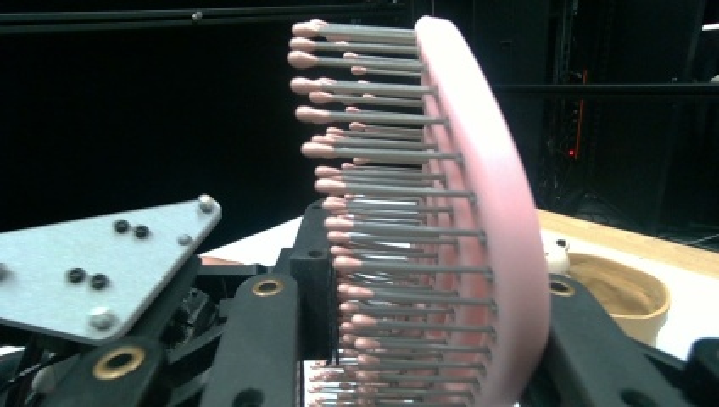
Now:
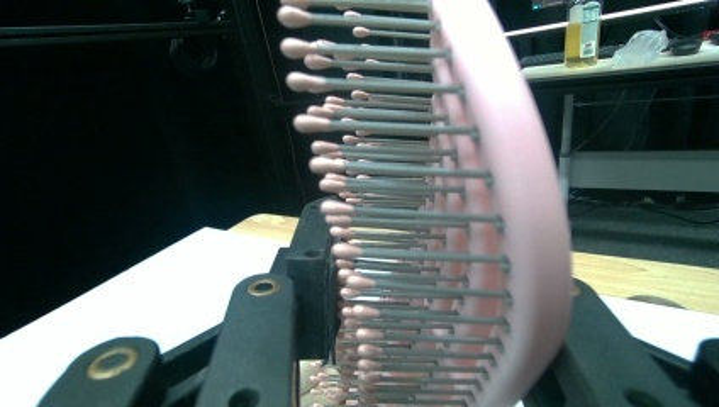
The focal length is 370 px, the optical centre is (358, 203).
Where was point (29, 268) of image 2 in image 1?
[226, 196]
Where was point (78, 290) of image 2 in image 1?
[252, 220]
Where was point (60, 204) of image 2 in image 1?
[252, 149]
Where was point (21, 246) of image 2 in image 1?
[224, 178]
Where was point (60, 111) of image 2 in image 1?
[264, 75]
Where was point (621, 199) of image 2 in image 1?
out of view
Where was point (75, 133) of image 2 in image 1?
[271, 93]
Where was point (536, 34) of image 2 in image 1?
out of view
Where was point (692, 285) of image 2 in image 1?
out of view
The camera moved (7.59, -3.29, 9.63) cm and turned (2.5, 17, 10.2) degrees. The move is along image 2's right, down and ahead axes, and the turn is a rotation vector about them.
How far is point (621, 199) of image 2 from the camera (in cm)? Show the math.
Match in image 1: out of view, so can't triangulate
Depth by eye ~ 172.7 cm
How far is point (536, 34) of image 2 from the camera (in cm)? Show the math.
Match in image 1: out of view, so can't triangulate
Depth by eye ~ 133.6 cm
